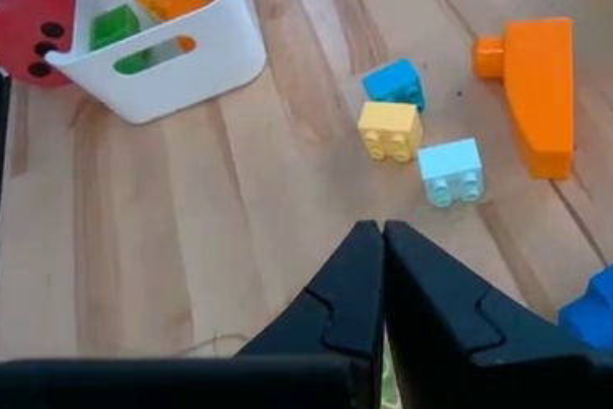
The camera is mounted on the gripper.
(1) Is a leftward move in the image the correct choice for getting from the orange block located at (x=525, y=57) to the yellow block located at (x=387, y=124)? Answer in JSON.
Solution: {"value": "yes"}
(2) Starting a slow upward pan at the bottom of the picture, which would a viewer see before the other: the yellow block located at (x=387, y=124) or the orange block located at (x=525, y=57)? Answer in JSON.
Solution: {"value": "the yellow block"}
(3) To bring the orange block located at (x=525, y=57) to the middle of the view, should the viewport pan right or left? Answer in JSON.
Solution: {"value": "right"}
